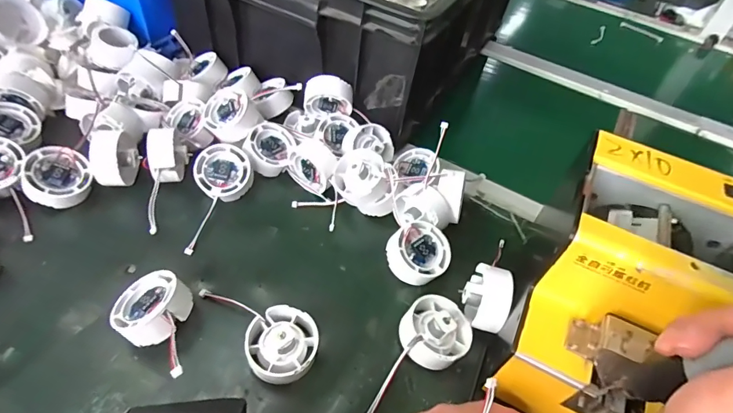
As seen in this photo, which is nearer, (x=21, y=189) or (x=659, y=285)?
(x=659, y=285)

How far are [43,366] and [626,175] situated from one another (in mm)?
455

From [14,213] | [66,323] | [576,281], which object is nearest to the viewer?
[576,281]

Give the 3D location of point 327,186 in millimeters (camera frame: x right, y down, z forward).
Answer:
(-41, -21, 437)

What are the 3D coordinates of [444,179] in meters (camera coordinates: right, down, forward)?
(0.076, -0.026, 0.414)

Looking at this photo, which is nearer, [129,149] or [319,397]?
[319,397]

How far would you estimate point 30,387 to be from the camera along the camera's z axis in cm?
30.2

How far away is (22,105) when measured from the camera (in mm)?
454

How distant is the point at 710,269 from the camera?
0.831ft

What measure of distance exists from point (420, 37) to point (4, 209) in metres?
0.423

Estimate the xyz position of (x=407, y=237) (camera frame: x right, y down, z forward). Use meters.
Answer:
(0.037, 0.028, 0.382)

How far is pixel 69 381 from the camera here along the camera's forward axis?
307 millimetres

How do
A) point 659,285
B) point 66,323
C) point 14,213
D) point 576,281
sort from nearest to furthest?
point 659,285 < point 576,281 < point 66,323 < point 14,213

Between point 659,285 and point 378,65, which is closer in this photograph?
point 659,285

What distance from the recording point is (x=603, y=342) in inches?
10.51

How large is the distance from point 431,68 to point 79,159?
0.386 meters

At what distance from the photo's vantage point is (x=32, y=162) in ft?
1.270

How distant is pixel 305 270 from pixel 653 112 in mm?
601

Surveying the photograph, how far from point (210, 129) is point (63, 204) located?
0.154 meters

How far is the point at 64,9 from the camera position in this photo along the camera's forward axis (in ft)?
1.742

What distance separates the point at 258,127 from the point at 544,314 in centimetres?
33.2

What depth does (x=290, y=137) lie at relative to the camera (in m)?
0.473

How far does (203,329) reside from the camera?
342mm
